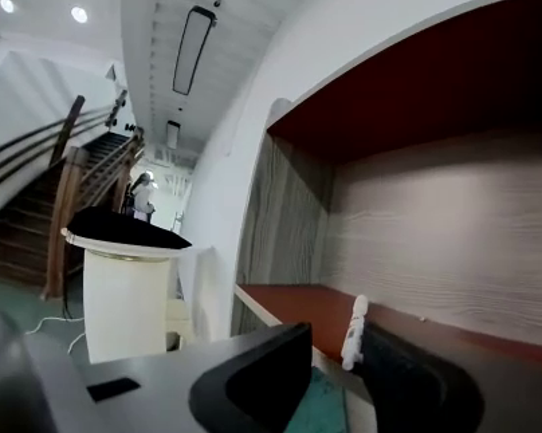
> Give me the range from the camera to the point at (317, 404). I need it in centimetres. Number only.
19
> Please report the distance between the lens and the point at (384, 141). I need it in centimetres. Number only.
22
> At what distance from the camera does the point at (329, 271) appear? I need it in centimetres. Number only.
29
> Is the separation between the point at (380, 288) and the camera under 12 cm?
no
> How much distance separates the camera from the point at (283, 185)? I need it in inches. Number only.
11
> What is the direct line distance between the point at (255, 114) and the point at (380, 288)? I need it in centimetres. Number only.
101
